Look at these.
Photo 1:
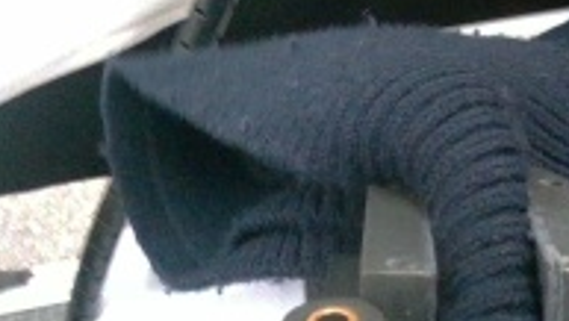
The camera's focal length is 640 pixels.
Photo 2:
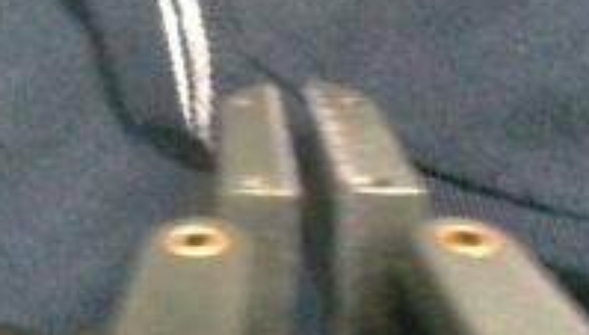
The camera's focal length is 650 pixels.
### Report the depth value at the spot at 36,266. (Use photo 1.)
The spot at 36,266 sits about 124.0 centimeters away.

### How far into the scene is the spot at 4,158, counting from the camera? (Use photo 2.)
About 11.0 centimeters.

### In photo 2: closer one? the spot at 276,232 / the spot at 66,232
The spot at 276,232, by the look of it.

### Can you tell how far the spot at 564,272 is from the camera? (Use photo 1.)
I'd estimate 6.6 centimeters.

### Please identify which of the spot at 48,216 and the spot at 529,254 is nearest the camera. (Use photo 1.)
That's the spot at 529,254.

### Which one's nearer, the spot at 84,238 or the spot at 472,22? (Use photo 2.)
The closer one is the spot at 84,238.

